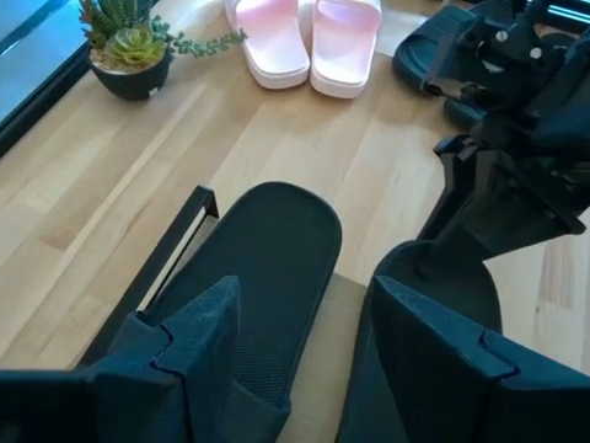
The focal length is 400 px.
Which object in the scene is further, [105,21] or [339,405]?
[105,21]

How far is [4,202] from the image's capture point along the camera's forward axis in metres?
0.424

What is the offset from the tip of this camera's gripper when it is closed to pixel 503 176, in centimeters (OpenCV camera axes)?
(11.9, -4.6, 12.9)

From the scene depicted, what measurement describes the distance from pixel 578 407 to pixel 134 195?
0.460 m

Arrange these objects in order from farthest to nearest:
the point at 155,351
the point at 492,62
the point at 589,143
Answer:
the point at 492,62 → the point at 589,143 → the point at 155,351

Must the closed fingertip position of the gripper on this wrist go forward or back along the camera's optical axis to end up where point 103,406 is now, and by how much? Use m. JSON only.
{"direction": "back", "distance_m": 0.066}

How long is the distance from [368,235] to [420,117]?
0.205 m

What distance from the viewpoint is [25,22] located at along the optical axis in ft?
6.152

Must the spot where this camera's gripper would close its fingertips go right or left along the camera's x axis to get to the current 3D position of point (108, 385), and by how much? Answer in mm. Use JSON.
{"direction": "left", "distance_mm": 22}

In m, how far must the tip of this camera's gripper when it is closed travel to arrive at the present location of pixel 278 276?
0.134

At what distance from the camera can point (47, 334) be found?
1.191 ft

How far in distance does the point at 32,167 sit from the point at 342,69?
41.6 cm

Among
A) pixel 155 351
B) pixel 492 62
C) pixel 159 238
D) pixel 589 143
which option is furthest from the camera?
pixel 159 238

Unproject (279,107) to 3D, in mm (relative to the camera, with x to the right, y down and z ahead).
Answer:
(-22, -153, 539)

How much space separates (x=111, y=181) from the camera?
45.3 centimetres

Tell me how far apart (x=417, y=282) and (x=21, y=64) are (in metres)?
2.139

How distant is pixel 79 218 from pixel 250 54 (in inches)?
12.27

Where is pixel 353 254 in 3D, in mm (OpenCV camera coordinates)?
(63, 36, 446)

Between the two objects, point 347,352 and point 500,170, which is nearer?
point 500,170

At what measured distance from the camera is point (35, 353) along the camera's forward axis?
353mm

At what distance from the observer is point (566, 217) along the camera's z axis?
0.226 meters

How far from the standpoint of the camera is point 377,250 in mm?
451

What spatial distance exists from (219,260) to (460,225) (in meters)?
0.153

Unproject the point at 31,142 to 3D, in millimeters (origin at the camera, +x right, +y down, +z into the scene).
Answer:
(-329, -99, 466)

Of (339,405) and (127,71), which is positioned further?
(127,71)

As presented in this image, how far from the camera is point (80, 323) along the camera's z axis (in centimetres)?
37.2

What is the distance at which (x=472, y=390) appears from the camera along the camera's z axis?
0.066 m
